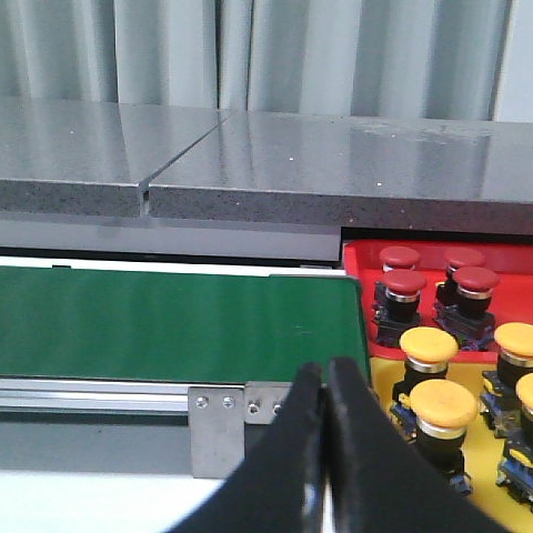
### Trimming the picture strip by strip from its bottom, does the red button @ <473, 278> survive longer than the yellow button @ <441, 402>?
Yes

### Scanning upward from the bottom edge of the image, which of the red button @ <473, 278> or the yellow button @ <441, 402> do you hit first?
The yellow button

